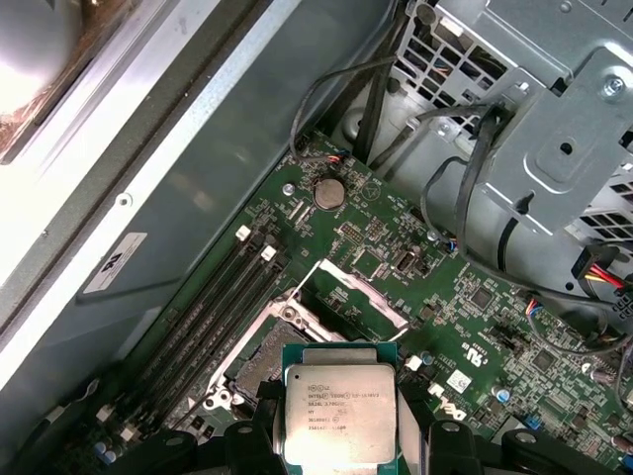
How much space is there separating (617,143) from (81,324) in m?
0.252

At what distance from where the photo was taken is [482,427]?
25.9 cm

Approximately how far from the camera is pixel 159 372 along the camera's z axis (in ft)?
0.866

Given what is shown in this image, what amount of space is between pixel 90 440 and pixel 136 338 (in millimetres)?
78

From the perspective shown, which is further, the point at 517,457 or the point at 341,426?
the point at 341,426

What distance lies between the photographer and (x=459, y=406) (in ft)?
0.852

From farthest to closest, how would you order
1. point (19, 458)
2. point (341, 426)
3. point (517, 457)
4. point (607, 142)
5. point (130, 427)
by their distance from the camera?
1. point (130, 427)
2. point (19, 458)
3. point (607, 142)
4. point (341, 426)
5. point (517, 457)

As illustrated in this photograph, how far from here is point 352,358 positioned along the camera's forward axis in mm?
152

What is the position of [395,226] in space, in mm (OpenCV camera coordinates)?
(52, -11, 261)

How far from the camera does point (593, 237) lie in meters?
0.269

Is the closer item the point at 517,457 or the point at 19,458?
the point at 517,457

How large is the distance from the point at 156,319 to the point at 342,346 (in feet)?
0.534

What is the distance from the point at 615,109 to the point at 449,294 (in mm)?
136

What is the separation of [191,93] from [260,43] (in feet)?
0.083

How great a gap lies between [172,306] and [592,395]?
0.944 feet

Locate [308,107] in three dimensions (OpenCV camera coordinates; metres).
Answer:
(-0.005, -0.083, 0.240)

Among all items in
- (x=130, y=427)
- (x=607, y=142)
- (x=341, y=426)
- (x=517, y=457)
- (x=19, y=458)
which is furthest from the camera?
(x=130, y=427)

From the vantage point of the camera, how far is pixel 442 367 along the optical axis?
0.854ft

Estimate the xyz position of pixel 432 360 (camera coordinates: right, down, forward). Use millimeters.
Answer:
(77, 78, 260)

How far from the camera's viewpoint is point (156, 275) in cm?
20.9

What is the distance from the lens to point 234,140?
0.173m

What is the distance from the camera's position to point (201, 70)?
11.4 centimetres

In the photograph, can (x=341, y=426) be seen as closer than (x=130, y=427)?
Yes
